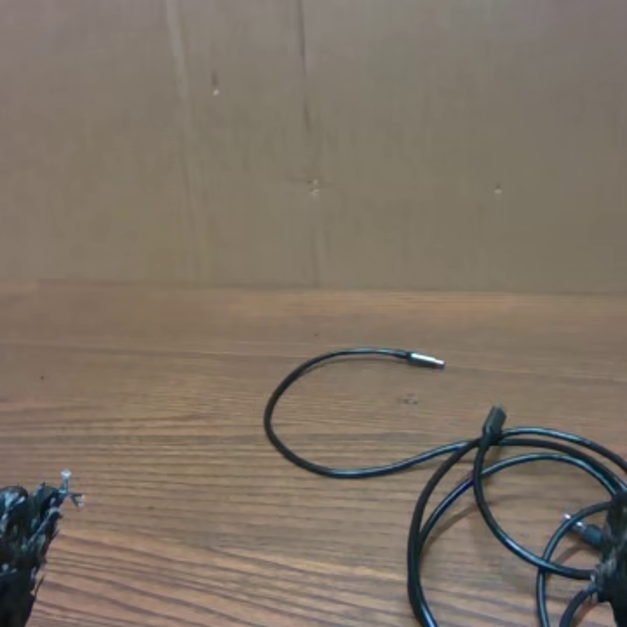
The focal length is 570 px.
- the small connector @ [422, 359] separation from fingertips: 15.7 in
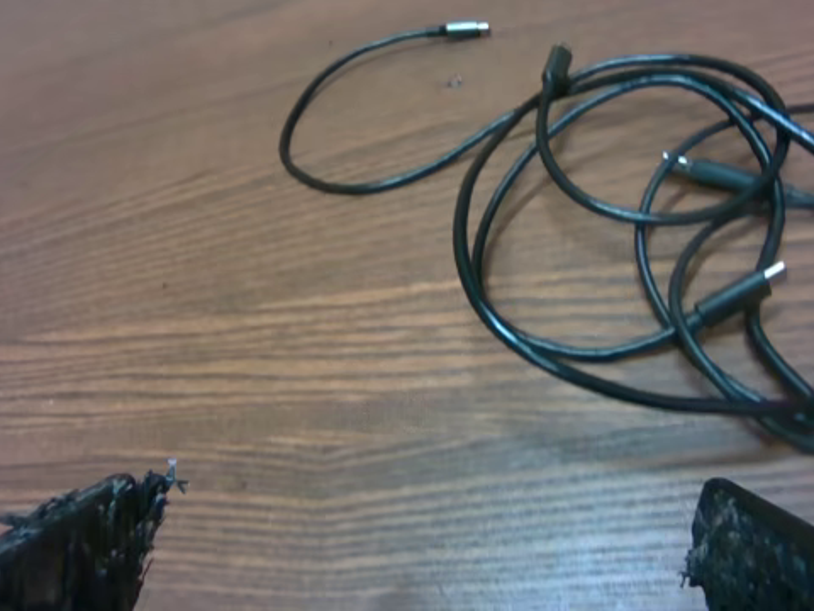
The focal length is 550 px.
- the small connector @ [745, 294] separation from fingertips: 5.3 in
